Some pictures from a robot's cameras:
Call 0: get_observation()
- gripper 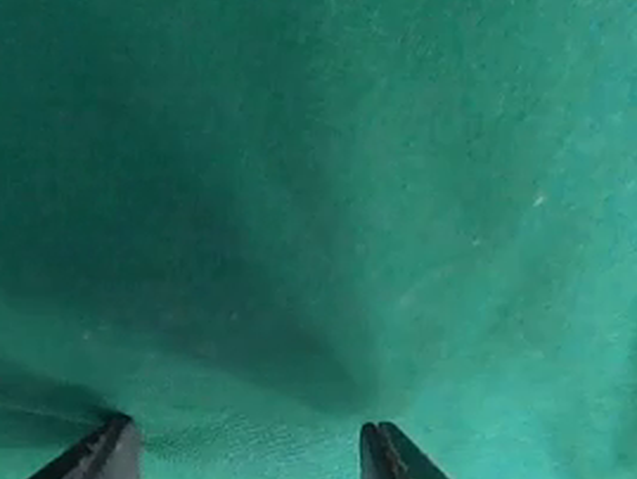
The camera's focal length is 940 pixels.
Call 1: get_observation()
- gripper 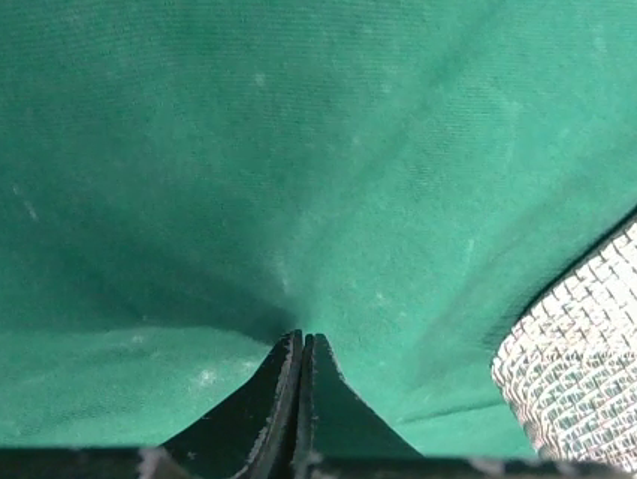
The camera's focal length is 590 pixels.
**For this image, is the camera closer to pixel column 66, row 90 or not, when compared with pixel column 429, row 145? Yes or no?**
Yes

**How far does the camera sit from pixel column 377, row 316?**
16.4 centimetres

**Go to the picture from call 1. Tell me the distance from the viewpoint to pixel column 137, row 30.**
7.9 centimetres

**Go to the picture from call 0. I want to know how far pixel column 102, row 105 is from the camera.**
10.3 centimetres

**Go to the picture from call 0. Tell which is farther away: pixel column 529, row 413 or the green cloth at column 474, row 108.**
Pixel column 529, row 413

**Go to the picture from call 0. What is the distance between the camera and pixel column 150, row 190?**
11.3 centimetres

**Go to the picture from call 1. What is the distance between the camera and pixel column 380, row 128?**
11.0 centimetres

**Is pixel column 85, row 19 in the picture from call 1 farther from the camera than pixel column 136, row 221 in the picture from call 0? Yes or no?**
No

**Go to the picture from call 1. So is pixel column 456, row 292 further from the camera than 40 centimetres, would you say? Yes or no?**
No

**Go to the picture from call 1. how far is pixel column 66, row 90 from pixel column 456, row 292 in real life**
12.1 centimetres

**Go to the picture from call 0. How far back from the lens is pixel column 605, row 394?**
17.1 centimetres

